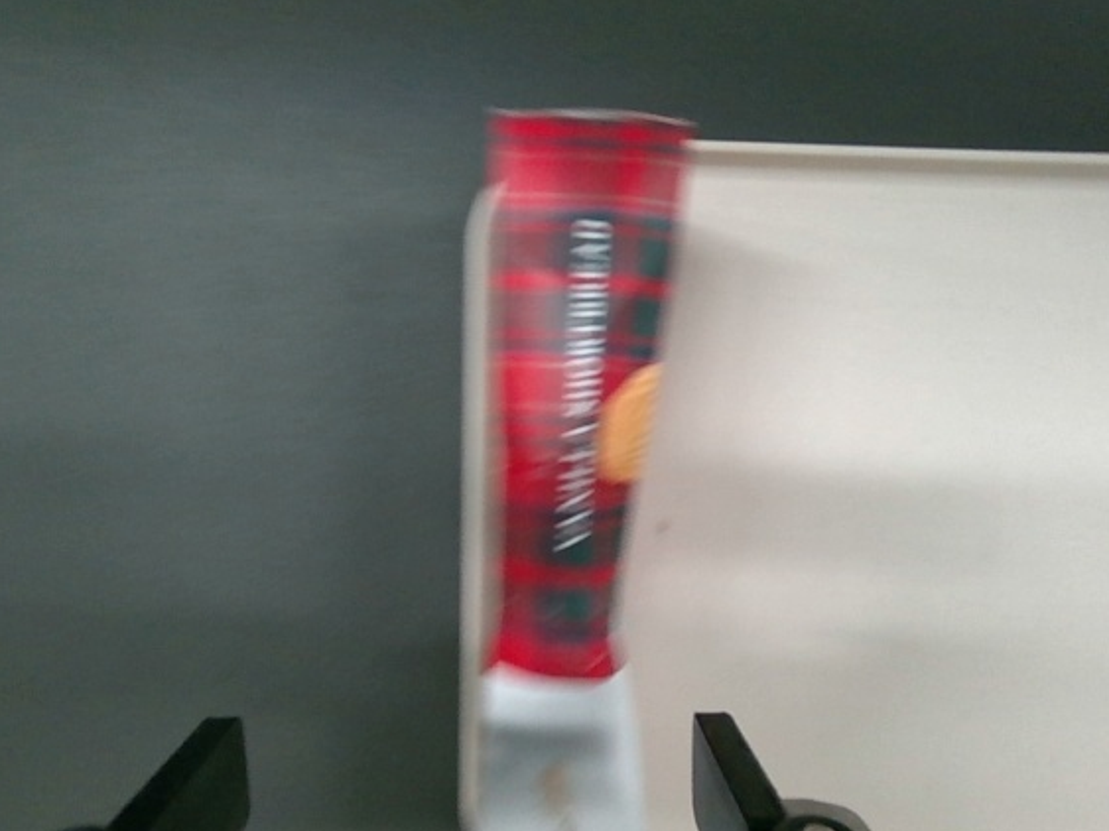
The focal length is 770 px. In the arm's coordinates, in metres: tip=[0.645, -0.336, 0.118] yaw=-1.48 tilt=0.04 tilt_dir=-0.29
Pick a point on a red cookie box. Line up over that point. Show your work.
Red cookie box: pixel (578, 426)
Going straight down, the gripper lands at: (480, 576)
Error right in the image ≈ 0.025 m
Error up in the image ≈ 0.063 m
Image right, in the arm's axes = (cos(yaw), sin(yaw)) = (cos(-1.48), sin(-1.48)) = (0.091, -0.996)
Image up, in the arm's axes = (-sin(yaw), cos(yaw)) = (0.996, 0.091)
Move = error right × image right + error up × image up = 0.025 × (0.091, -0.996) + 0.063 × (0.996, 0.091) = (0.065, -0.019) m
Target = tip + move = (0.645, -0.336) + (0.065, -0.019) = (0.710, -0.355) m
Length of the move = √(0.065² + (-0.019)²) = 0.068 m
Lined up before moving (within 0.02 m)? 0.068 ≥ 0.02, so no
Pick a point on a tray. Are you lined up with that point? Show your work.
Tray: pixel (889, 485)
Going straight down, the gripper lands at: (480, 576)
Error right in the image ≈ 0.148 m
Error up in the image ≈ 0.032 m
Image right, in the arm's axes = (cos(yaw), sin(yaw)) = (cos(-1.48), sin(-1.48)) = (0.091, -0.996)
Image up, in the arm's axes = (-sin(yaw), cos(yaw)) = (0.996, 0.091)
Move = error right × image right + error up × image up = 0.148 × (0.091, -0.996) + 0.032 × (0.996, 0.091) = (0.045, -0.144) m
Target = tip + move = (0.645, -0.336) + (0.045, -0.144) = (0.690, -0.480) m
Length of the move = √(0.045² + (-0.144)²) = 0.151 m
Lined up (within 0.02 m)? 0.151 ≥ 0.02, so no
